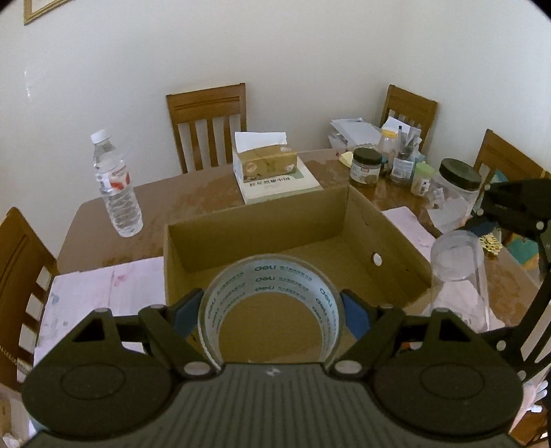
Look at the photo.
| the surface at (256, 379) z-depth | 54 mm |
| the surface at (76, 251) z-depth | 441 mm |
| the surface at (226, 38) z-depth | 940 mm |
